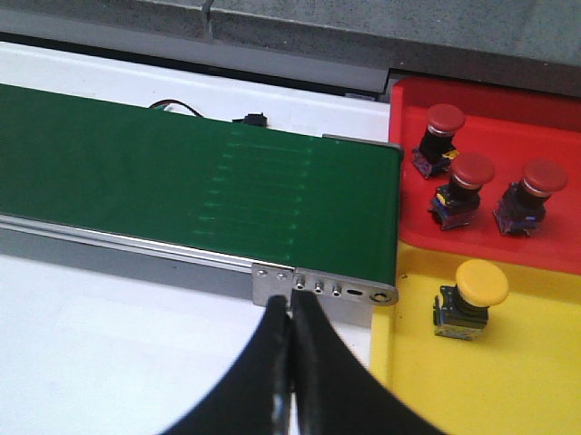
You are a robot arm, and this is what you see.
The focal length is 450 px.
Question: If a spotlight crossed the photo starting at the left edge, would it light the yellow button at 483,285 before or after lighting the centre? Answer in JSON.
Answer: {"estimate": "after"}

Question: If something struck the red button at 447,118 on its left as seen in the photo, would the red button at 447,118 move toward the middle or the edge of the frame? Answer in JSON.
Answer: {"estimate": "the edge"}

